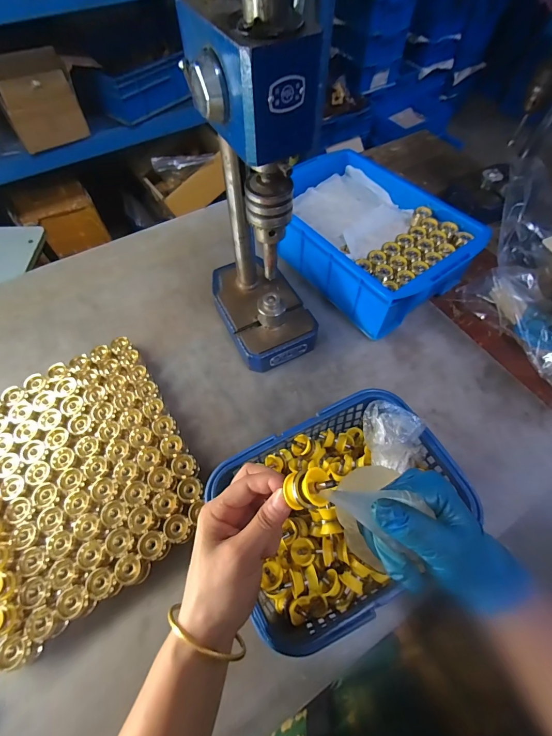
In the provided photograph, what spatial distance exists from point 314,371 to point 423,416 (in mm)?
174

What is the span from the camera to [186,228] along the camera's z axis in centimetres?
68.6

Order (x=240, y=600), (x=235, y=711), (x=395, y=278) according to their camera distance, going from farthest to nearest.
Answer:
1. (x=395, y=278)
2. (x=235, y=711)
3. (x=240, y=600)

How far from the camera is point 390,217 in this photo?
2.017 ft

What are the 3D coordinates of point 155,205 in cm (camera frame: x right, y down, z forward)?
(-49.2, -66.6, 136.9)

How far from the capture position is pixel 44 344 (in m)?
0.560

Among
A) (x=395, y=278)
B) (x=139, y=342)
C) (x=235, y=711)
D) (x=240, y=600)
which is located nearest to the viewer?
(x=240, y=600)

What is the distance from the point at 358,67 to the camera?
141.7 centimetres

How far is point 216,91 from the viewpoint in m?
0.260

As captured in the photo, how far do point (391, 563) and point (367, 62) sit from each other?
184.6cm

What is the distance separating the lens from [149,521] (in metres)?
0.401

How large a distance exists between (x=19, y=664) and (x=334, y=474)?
369 mm

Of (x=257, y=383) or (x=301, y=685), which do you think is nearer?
(x=301, y=685)

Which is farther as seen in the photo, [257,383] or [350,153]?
[350,153]

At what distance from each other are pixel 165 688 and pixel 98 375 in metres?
0.392

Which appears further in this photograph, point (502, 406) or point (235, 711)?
point (502, 406)

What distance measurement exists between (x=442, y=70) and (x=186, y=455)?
225.0 centimetres

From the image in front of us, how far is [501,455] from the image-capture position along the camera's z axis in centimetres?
46.5

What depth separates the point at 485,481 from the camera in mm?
454

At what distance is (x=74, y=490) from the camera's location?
41.8cm

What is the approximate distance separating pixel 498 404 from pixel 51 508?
0.627m

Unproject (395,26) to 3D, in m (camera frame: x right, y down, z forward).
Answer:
(0.474, -1.359, 1.329)

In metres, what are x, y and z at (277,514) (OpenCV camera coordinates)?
(0.001, 0.105, 0.240)
